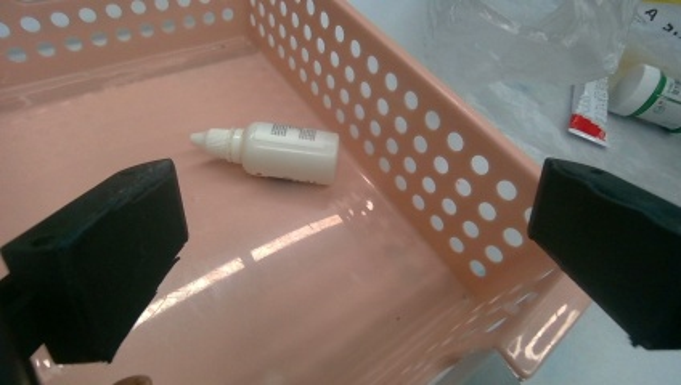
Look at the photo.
The distance from the pink perforated basket at <418, 121> to the red-and-white tube at <588, 113> is 20.0 centimeters.
Measured from the camera, the surface at <182, 87> is 24.3 centimeters away.
The direct distance between the small white dropper bottle at <281, 151> and the green-and-white capped jar at <651, 97> works out to 29.2 centimeters.
The surface at <421, 66> and the surface at <264, 153> sit about 9.1 centimeters from each other.
Taking depth into account, the surface at <293, 364> and the surface at <182, 87> are 19.6 centimeters apart.
